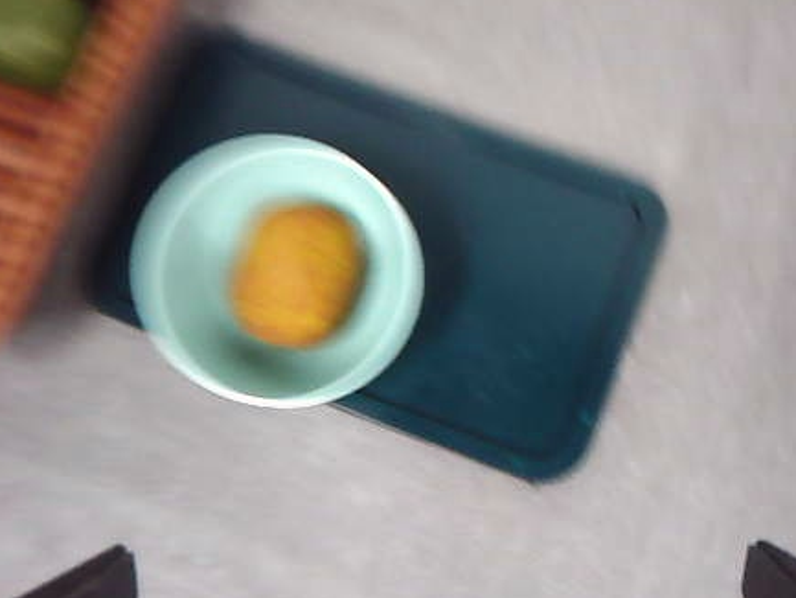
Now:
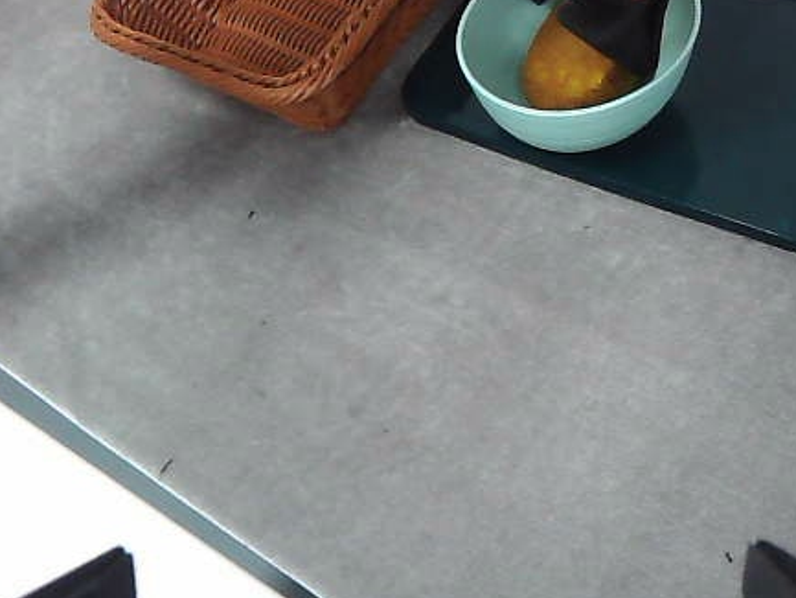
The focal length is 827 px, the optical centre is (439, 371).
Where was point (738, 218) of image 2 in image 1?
[474, 449]
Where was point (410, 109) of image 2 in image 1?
[99, 301]
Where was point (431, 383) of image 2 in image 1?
out of view
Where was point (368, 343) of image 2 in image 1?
out of view
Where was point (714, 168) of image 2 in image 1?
[447, 386]
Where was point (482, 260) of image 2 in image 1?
[219, 506]
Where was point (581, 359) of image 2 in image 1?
out of view
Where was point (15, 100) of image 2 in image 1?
out of view
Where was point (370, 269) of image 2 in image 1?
[92, 526]
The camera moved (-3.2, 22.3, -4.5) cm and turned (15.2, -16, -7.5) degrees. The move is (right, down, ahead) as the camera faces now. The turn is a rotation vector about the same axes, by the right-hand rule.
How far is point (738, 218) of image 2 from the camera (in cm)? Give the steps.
Same point in image 1: (474, 449)
Lens distortion: small
Corrected for the turn = (474, 449) rotated by (-15.2, 16, 7.5) degrees = (698, 714)
Parallax in y = 714 − 218 = 496 px
Pixels from centre = 714 − 371 = 343 px
Depth = (focal length × move down − pixels from centre × move ahead) ÷ parallax = (827 × 22.3 − 343 × (-4.5)) ÷ 496 = (18442.1 − (-1543.5)) ÷ 496 = 19985.6 ÷ 496 = 40.3 cm
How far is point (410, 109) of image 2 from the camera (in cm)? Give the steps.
Same point in image 1: (99, 301)
Lens distortion: small
Corrected for the turn = (99, 301) rotated by (-15.2, 16, 7.5) degrees = (343, 493)
Parallax in y = 493 − 109 = 384 px
Pixels from centre = 493 − 371 = 122 px
Depth = (focal length × move down − pixels from centre × move ahead) ÷ parallax = (827 × 22.3 − 122 × (-4.5)) ÷ 384 = (18442.1 − (-549)) ÷ 384 = 18991.1 ÷ 384 = 49.5 cm
